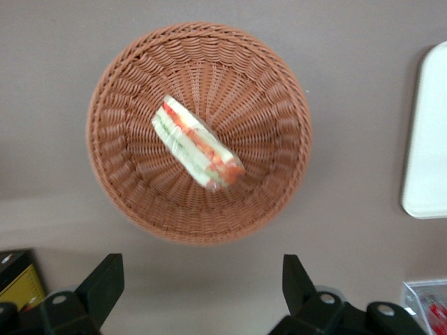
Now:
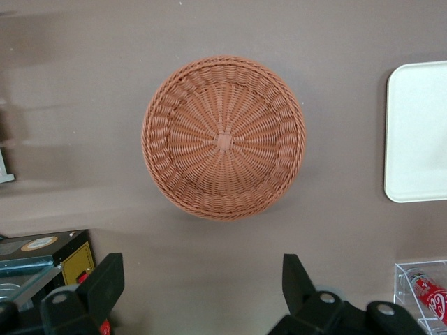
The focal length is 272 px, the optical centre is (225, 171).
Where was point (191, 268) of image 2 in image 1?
[165, 290]
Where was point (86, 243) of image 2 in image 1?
[30, 266]
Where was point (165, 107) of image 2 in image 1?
[119, 96]
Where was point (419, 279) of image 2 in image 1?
[432, 304]
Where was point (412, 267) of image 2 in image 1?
[425, 290]
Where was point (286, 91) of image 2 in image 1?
[288, 77]
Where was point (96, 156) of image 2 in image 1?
[32, 159]
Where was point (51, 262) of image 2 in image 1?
out of view
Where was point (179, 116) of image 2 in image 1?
[141, 108]
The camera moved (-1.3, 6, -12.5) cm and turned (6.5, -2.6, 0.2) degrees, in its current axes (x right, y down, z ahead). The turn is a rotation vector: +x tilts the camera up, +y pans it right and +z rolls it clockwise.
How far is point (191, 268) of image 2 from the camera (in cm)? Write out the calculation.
Match in image 1: (165, 290)
Lens distortion: small
Corrected for the turn = (165, 290) rotated by (-6.5, 2.6, -0.2) degrees = (175, 328)
Shift in y = 328 − 268 = 60 px
Pixels from centre = 328 − 171 = 157 px
Depth = (focal length × move down − pixels from centre × move ahead) / shift = (272 × 6 − 157 × (-12.5)) / 60 = (1632 − (-1962.5)) / 60 = 3594.5 / 60 = 59.9 cm
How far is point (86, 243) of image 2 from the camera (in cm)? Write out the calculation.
Match in image 1: (30, 266)
Lens distortion: small
Corrected for the turn = (30, 266) rotated by (-6.5, 2.6, -0.2) degrees = (40, 299)
Shift in y = 299 − 243 = 56 px
Pixels from centre = 299 − 171 = 128 px
Depth = (focal length × move down − pixels from centre × move ahead) / shift = (272 × 6 − 128 × (-12.5)) / 56 = (1632 − (-1600)) / 56 = 3232 / 56 = 57.7 cm
